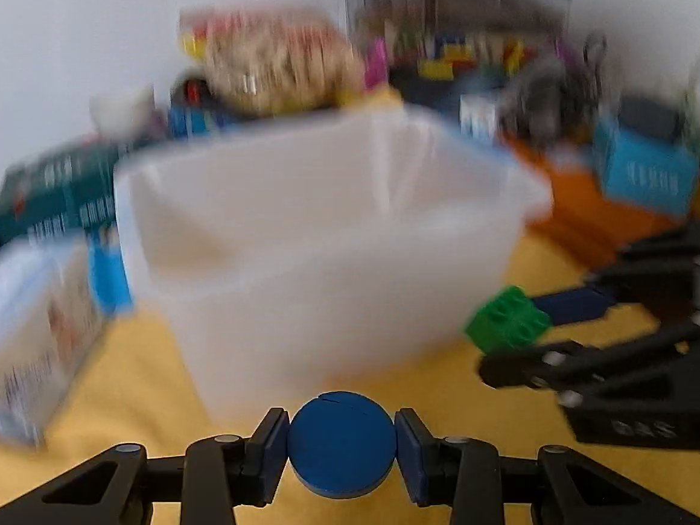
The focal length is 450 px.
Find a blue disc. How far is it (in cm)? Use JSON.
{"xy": [340, 437], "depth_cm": 14.1}
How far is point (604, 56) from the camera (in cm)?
51.6
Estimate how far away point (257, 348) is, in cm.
25.6
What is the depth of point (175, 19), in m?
0.55
